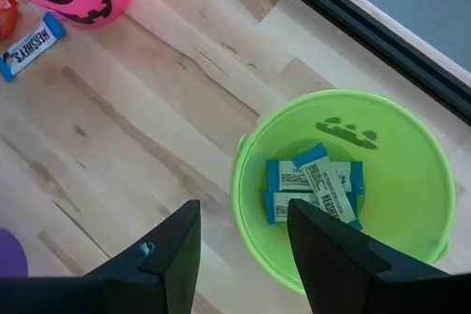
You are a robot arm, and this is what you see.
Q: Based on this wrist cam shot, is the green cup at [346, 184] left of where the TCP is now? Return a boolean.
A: false
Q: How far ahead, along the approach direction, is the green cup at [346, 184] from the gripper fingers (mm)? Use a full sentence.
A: To be level with the green cup at [346, 184], the gripper must still advance 178 mm.
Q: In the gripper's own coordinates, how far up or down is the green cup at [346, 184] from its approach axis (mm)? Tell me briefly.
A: It's 68 mm down in the gripper's frame.
